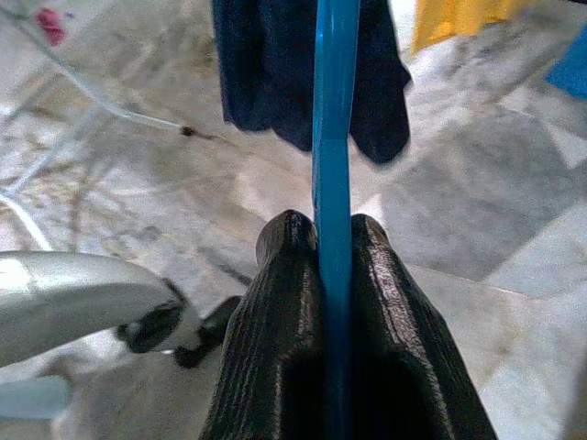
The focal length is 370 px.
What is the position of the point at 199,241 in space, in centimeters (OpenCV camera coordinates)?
(-23.1, 6.5, 90.5)

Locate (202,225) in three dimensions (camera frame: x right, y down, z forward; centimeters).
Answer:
(-22.8, 2.8, 92.2)

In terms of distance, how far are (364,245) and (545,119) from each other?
1.064 meters

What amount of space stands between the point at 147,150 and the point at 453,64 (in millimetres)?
889

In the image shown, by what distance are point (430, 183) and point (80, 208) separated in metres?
0.915

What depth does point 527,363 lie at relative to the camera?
27.44 inches

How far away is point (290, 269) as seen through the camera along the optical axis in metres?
0.068

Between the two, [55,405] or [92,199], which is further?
[92,199]

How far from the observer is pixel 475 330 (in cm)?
73.4

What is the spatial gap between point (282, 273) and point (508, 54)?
3.925 feet

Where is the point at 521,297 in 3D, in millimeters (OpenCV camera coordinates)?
(459, 167, 749)

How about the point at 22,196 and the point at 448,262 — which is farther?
the point at 22,196

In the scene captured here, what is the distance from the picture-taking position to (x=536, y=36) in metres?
1.022

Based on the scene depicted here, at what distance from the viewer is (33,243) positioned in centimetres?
98.1

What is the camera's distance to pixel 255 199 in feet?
3.052

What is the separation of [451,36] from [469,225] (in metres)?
0.472

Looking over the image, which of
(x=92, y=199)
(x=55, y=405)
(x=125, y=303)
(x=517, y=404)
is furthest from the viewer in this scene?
(x=92, y=199)

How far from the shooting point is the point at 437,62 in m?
1.033

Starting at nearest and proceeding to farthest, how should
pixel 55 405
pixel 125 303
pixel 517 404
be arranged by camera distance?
pixel 125 303 < pixel 517 404 < pixel 55 405

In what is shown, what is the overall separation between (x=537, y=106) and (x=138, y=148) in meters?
1.067

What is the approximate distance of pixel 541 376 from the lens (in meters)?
0.685

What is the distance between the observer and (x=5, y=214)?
1.035 m
